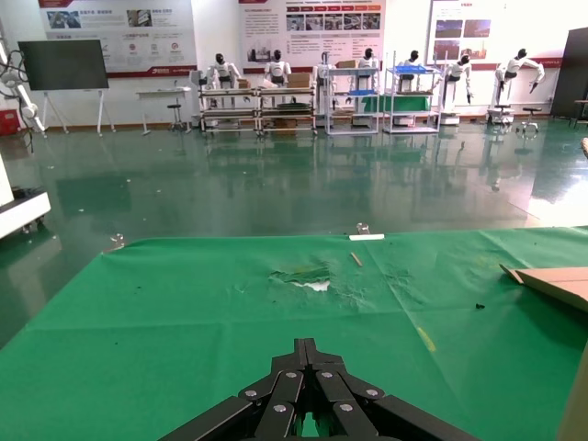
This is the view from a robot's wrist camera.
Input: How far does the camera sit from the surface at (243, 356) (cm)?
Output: 44.4
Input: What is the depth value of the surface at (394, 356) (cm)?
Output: 43.9
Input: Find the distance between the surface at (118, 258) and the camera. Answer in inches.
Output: 27.3
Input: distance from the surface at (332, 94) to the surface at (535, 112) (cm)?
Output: 333.8
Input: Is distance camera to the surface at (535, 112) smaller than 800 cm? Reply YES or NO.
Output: YES
